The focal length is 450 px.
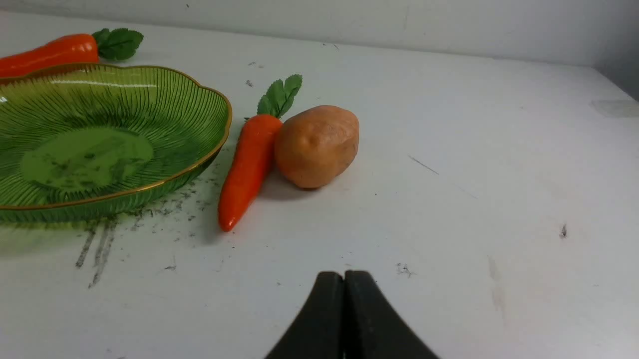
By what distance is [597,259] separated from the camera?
0.360 m

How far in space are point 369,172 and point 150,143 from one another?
0.692ft

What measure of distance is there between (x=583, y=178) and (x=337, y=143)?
0.267 metres

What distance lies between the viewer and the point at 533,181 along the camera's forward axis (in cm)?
44.7

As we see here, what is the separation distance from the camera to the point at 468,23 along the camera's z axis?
726 mm

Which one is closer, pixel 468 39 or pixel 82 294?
pixel 82 294

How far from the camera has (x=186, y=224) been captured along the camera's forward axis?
0.348 metres

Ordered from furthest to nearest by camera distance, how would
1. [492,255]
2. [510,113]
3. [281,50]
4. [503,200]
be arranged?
1. [281,50]
2. [510,113]
3. [503,200]
4. [492,255]

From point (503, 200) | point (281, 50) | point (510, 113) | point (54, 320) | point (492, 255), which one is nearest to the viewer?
point (54, 320)

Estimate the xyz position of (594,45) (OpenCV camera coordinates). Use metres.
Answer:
(0.434, -0.233, 0.743)

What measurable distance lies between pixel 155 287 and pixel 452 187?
0.271m

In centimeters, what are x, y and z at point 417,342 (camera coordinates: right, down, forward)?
(1.6, 2.8, 8.1)

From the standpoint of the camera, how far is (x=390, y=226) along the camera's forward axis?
370mm

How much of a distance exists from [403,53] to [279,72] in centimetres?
22.7

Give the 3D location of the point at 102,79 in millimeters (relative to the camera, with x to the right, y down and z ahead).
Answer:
(-230, -110, 463)

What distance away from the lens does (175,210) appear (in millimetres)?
360

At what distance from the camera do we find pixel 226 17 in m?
0.726

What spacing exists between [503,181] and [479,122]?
0.128 metres

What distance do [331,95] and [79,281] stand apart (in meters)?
0.368

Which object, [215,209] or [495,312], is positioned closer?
[495,312]

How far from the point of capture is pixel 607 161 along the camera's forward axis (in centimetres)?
49.5

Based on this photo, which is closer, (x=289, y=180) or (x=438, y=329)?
(x=438, y=329)

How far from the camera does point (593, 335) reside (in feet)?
0.974
